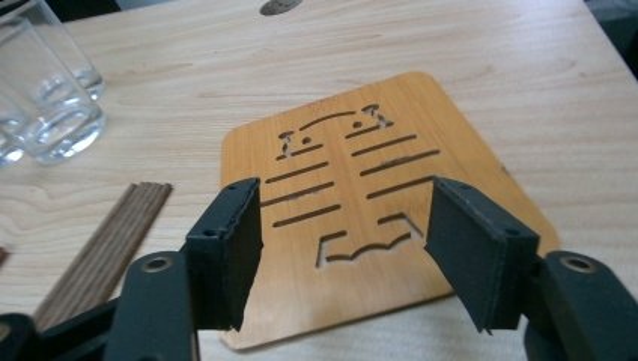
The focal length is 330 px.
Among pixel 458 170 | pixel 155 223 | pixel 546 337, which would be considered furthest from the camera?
pixel 155 223

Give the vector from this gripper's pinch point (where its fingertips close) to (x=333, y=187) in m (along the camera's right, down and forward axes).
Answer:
(-0.001, -0.003, 0.057)

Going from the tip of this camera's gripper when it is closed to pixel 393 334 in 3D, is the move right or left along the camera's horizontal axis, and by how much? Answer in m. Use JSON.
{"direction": "right", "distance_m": 0.019}

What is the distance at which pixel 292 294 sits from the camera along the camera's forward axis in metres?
0.139

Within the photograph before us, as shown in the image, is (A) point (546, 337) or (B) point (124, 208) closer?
(A) point (546, 337)

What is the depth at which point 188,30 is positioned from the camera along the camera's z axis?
1.214ft

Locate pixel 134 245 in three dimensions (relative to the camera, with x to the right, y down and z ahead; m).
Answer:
(-0.098, 0.035, 0.175)

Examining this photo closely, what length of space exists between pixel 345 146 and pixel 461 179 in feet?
0.210

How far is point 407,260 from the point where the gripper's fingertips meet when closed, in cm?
4.5

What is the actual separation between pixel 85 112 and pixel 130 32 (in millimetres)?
221

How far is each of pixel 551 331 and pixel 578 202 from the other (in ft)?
0.326

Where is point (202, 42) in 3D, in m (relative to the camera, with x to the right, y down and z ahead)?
(-0.120, -0.142, 0.337)

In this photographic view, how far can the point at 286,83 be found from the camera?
24.6cm

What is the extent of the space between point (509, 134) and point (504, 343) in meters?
0.102

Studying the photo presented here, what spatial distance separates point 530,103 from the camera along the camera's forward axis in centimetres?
17.5

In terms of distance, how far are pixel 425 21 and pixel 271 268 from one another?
0.222 metres

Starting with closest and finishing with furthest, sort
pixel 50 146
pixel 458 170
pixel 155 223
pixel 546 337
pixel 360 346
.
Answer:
pixel 546 337
pixel 360 346
pixel 458 170
pixel 155 223
pixel 50 146

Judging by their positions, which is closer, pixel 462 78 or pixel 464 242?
pixel 464 242

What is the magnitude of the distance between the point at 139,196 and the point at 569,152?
0.231 meters

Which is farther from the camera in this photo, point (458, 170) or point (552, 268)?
point (458, 170)

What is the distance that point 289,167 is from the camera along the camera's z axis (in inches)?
7.31

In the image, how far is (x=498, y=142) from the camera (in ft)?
0.535

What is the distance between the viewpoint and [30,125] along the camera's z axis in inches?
9.21

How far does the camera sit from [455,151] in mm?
164

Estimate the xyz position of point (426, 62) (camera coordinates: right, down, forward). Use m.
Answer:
(0.074, -0.080, 0.221)

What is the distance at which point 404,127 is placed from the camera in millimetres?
184

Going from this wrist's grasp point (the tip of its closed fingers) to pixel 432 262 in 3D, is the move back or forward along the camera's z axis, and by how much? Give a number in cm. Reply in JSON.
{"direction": "forward", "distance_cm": 1.9}
